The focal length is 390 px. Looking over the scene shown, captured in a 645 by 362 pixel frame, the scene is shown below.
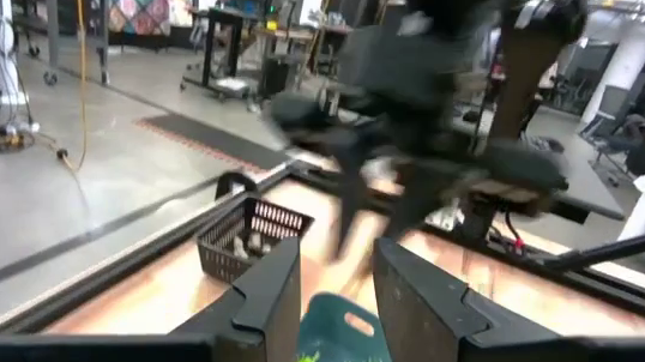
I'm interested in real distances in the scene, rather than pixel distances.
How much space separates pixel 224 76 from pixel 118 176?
8.434 feet

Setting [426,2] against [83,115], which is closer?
[426,2]

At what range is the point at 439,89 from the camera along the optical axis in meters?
0.199

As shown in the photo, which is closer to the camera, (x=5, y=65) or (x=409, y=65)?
(x=409, y=65)

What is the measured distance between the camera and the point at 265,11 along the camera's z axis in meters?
4.348

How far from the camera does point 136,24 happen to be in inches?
210.37

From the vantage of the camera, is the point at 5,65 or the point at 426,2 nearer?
the point at 426,2

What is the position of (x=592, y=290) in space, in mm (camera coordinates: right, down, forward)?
(436, 178, 641)

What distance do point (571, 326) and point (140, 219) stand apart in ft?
6.424

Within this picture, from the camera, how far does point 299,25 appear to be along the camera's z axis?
5245mm

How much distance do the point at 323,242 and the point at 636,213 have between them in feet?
10.653

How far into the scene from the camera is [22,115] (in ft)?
8.977

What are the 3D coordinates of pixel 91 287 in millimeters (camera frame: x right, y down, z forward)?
(-241, 111, 389)

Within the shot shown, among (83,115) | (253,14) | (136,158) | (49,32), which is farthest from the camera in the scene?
(253,14)

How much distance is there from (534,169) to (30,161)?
280.0 cm

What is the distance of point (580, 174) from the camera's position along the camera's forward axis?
112.8 cm

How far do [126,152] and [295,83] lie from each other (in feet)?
7.014

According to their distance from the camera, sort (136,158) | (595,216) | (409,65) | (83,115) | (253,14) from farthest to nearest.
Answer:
(253,14) > (83,115) > (136,158) > (595,216) > (409,65)

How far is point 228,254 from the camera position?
43.5cm

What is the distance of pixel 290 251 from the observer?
0.094m

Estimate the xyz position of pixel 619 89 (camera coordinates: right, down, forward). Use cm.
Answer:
(342.3, -105.9, 464.0)

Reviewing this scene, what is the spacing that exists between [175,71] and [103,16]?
3.790ft

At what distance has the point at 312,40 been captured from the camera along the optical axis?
17.499ft
